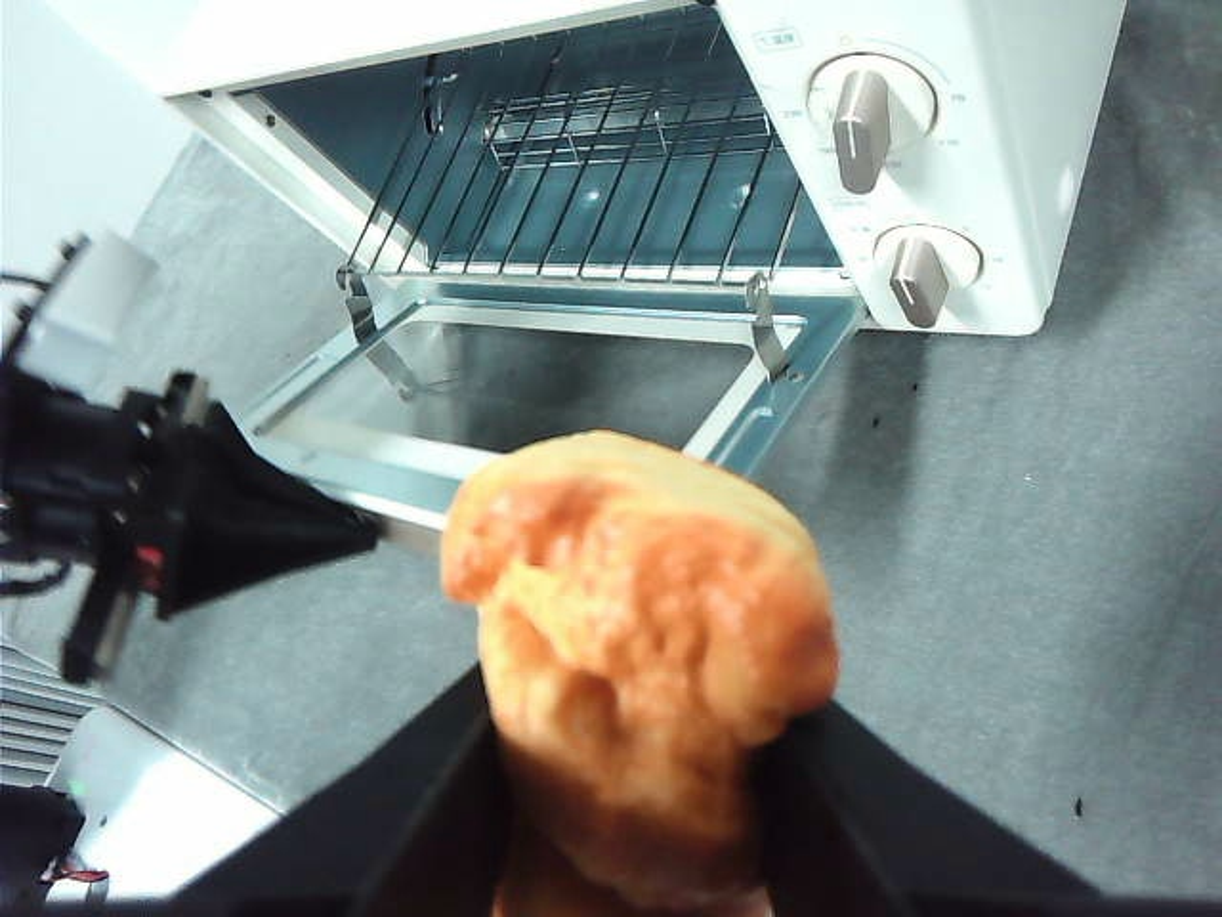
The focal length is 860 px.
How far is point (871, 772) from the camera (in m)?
0.083
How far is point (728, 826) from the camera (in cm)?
8.8
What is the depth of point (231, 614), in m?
0.528
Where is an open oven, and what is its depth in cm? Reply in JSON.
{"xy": [993, 115], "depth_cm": 23.8}
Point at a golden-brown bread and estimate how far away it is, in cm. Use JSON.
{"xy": [640, 640], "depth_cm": 8.5}
